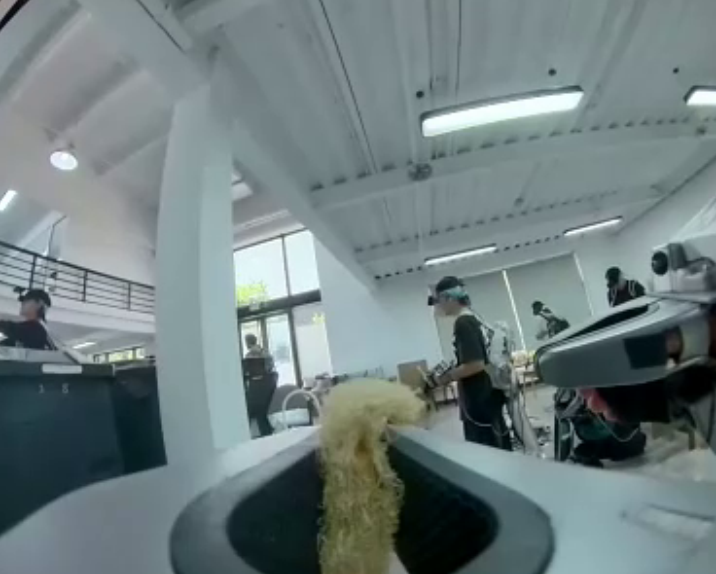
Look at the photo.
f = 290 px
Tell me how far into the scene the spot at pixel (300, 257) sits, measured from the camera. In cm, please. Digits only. 591.2
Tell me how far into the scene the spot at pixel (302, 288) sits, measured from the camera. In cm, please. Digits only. 579.0
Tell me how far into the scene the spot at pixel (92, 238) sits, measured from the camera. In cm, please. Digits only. 437.9
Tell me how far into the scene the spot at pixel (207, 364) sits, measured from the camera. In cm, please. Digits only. 88.3
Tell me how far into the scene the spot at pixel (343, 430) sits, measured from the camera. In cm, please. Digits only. 7.6
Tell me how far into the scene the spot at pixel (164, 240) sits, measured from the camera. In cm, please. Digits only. 103.2
